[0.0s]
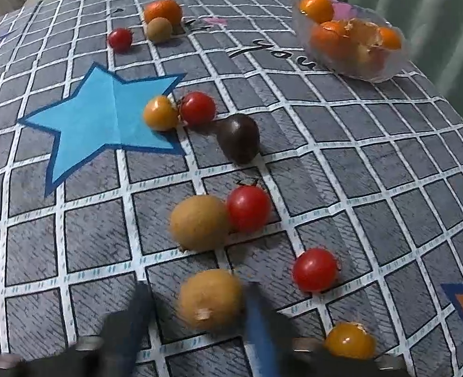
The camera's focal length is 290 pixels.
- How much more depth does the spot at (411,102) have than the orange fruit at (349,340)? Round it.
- 14 centimeters
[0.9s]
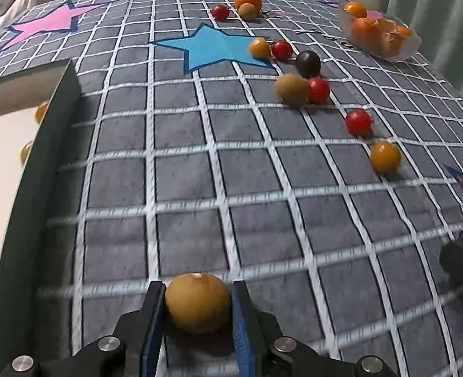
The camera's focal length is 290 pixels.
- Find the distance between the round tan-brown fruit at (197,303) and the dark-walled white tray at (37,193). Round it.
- 10 centimeters
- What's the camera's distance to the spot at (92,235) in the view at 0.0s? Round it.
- 13 centimeters
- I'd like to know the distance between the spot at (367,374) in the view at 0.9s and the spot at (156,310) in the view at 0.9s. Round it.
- 7 centimeters
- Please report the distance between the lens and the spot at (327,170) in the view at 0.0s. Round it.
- 17 centimeters
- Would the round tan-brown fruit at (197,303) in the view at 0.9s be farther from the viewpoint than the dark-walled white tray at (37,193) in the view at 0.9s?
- No
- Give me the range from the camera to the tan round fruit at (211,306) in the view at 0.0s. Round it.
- 10 centimeters
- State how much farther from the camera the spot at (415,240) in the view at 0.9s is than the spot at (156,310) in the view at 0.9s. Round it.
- 6 centimeters
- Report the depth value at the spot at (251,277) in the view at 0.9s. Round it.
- 13 centimeters
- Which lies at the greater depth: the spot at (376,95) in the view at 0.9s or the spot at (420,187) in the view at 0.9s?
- The spot at (376,95) in the view at 0.9s
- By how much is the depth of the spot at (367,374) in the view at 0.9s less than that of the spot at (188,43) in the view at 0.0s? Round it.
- 18 centimeters
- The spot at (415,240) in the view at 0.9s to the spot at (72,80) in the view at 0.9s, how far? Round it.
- 27 centimeters
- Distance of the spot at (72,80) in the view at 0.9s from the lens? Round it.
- 19 centimeters
